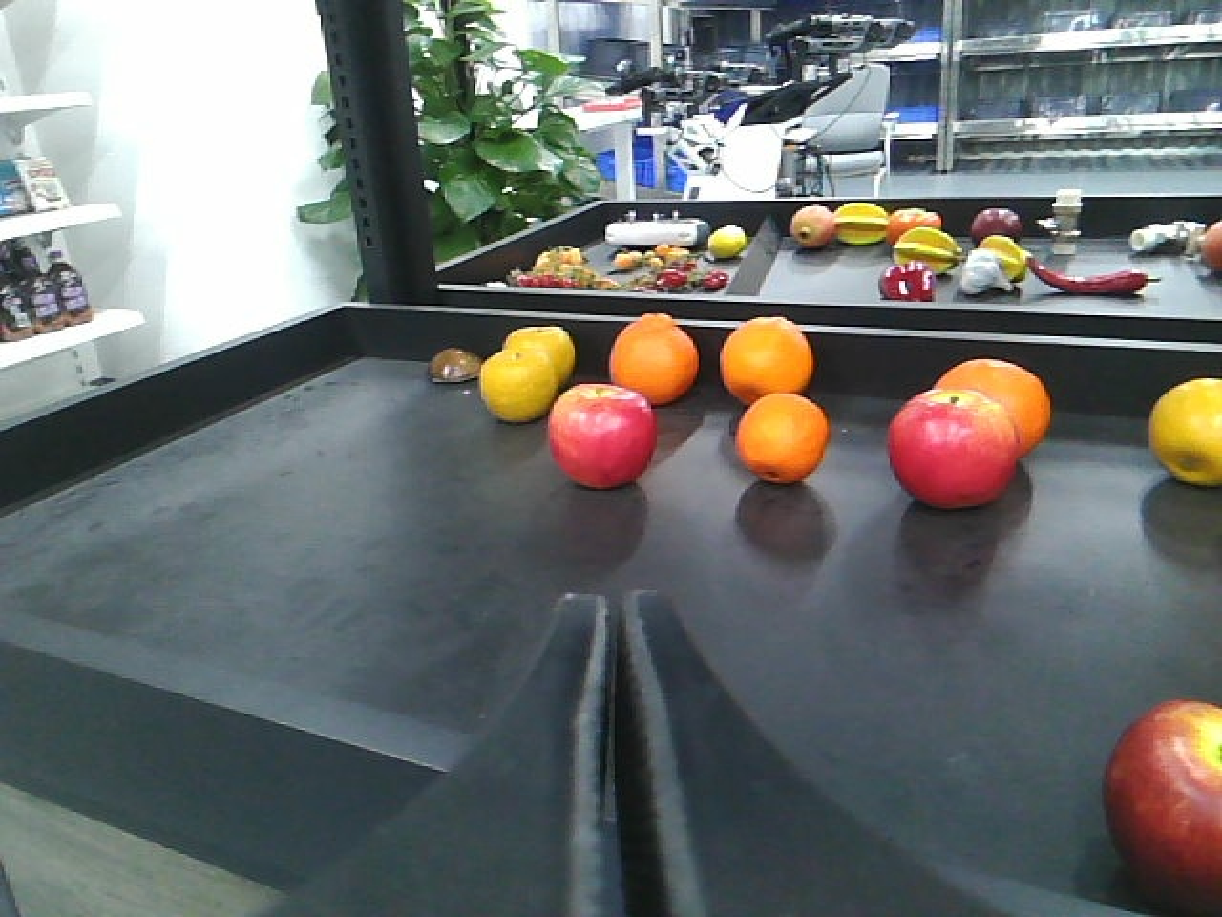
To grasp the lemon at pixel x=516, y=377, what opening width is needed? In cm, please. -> 7.9 centimetres
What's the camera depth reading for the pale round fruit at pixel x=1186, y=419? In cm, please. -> 73.2 centimetres
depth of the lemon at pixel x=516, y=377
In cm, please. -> 96.4 centimetres
